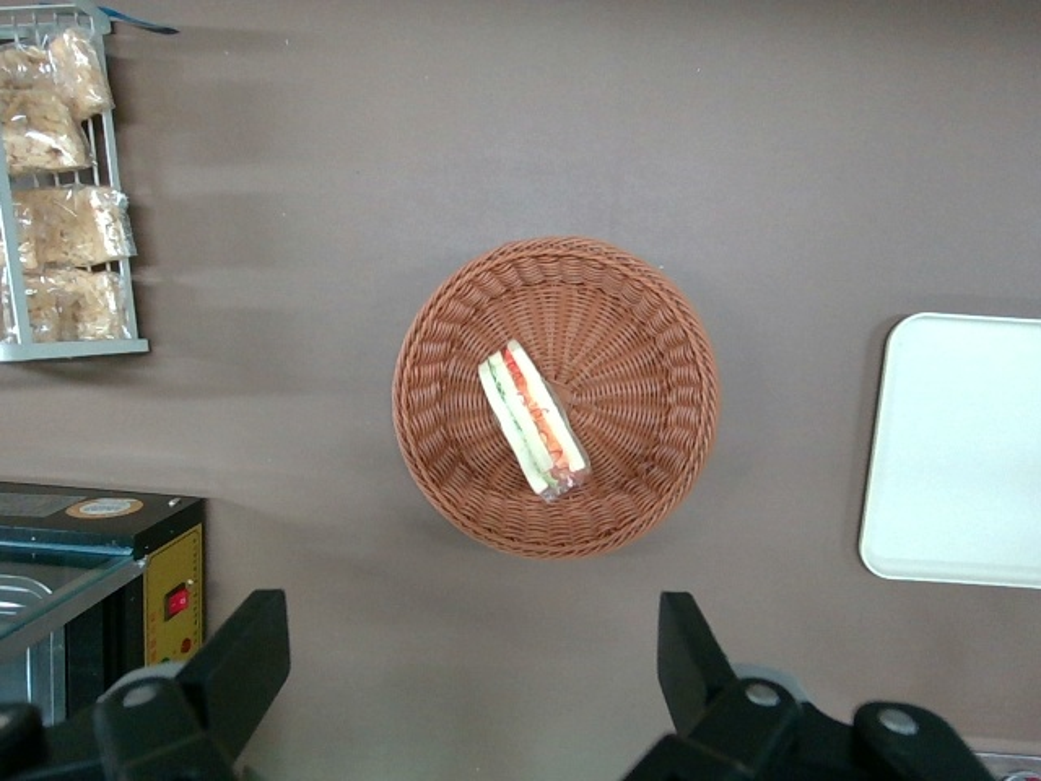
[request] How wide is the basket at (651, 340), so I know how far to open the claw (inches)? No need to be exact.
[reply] 11 inches
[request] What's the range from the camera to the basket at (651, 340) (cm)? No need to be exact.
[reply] 60 centimetres
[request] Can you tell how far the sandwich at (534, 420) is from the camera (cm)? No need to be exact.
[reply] 53 centimetres
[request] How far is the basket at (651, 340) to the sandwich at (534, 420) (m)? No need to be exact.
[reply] 0.15 metres
